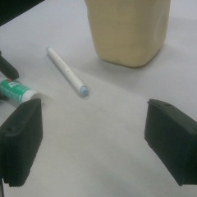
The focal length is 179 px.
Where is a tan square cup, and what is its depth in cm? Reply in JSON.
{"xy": [127, 30], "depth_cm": 20.1}
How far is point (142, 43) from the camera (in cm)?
21.0
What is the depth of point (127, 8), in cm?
18.3
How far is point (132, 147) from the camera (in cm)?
17.1
